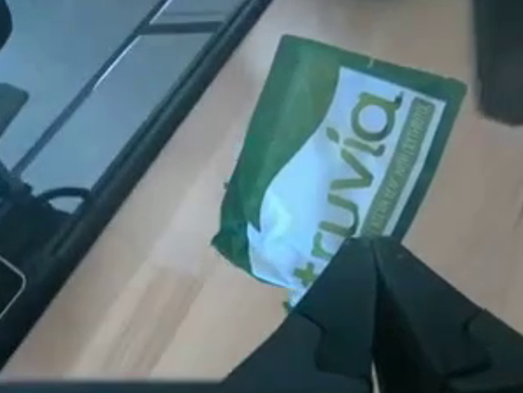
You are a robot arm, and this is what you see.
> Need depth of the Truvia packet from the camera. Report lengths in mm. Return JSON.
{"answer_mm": 114}
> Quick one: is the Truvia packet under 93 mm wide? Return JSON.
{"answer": true}
